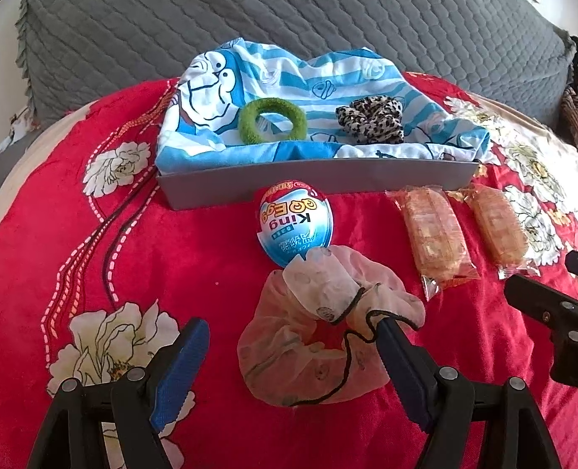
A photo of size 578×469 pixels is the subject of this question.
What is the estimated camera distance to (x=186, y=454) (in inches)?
3.52

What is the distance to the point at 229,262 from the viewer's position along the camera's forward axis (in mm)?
179

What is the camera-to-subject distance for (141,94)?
1.186 ft

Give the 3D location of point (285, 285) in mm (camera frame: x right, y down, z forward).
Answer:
(-2, 26, 128)

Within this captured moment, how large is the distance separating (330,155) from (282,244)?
0.09m

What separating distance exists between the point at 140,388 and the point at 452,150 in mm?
267

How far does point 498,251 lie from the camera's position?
16.2 centimetres

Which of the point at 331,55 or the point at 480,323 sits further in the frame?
the point at 331,55

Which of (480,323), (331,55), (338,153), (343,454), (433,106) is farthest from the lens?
(331,55)

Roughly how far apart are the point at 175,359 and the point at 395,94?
0.39 m

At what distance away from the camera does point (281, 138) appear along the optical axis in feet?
0.84

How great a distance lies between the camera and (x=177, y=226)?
0.20m

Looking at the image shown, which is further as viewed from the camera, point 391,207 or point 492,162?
point 492,162

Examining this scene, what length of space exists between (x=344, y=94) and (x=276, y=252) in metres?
0.29

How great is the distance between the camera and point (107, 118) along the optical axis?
0.31m

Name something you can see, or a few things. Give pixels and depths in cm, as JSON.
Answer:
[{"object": "sheer pink scrunchie", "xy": [320, 333], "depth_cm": 12.2}, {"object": "grey tray", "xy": [320, 176], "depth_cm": 20.3}, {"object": "egg", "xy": [296, 225], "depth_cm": 15.6}]

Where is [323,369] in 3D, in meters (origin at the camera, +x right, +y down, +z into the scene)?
(0.016, 0.063, 0.108)

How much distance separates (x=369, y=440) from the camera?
0.330 ft
